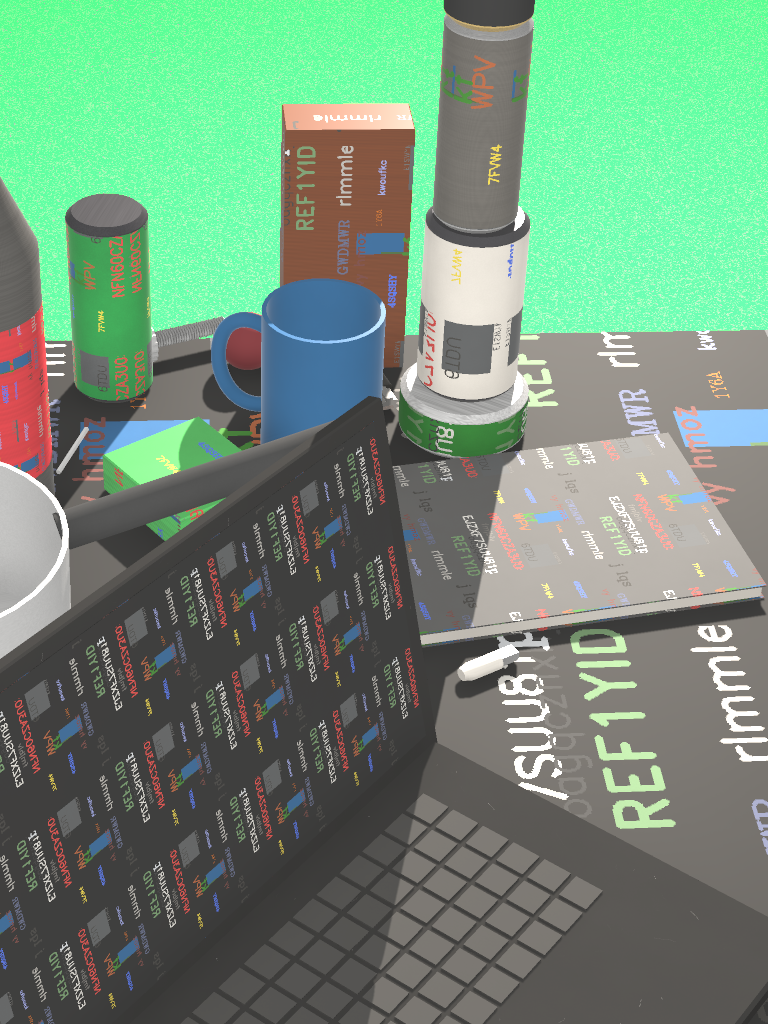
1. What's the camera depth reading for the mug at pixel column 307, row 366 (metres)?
1.3 metres
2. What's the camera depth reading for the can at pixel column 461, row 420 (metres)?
1.4 metres
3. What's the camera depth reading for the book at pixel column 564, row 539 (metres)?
1.3 metres
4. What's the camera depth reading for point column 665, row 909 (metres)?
1.1 metres
